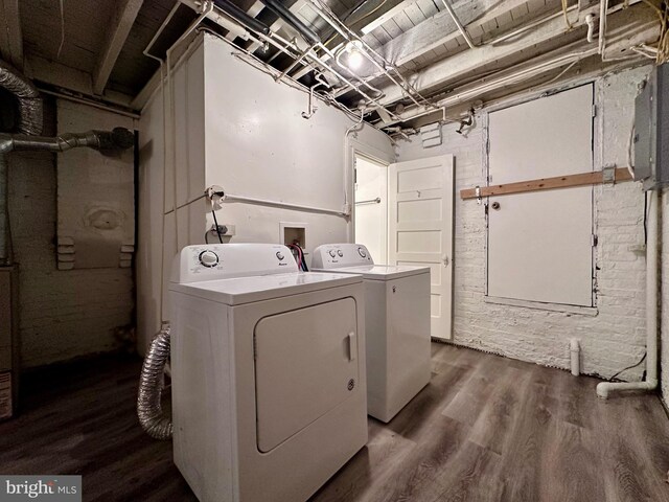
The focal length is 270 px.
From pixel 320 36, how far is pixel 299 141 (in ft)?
2.41

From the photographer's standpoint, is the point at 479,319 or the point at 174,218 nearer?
the point at 174,218

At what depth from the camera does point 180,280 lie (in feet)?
4.14

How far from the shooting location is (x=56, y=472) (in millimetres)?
1323

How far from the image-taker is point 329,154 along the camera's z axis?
101 inches

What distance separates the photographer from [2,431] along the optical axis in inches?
63.7

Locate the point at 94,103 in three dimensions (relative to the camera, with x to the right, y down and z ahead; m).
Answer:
(-2.31, -1.42, 2.60)

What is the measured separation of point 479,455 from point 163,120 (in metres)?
3.15

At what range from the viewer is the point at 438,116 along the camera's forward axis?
10.2 ft

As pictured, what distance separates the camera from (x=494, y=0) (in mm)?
1651

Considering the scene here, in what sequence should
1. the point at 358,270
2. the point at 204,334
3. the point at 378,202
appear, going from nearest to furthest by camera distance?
the point at 204,334 < the point at 358,270 < the point at 378,202

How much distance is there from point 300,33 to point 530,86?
218cm

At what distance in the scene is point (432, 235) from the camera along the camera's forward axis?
3076mm

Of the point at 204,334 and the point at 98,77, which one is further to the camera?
the point at 98,77

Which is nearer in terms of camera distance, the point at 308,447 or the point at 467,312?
the point at 308,447

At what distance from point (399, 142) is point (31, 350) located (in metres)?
4.28

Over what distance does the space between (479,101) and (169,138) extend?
9.64 ft

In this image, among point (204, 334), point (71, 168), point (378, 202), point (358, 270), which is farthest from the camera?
point (378, 202)

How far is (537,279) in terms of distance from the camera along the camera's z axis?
251 centimetres

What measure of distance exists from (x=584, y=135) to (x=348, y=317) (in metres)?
2.60

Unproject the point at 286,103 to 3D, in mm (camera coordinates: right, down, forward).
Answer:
(-384, -1195, 2184)

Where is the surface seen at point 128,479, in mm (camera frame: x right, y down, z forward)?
(-991, 1097, 1298)

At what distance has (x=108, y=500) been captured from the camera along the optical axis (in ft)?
3.89
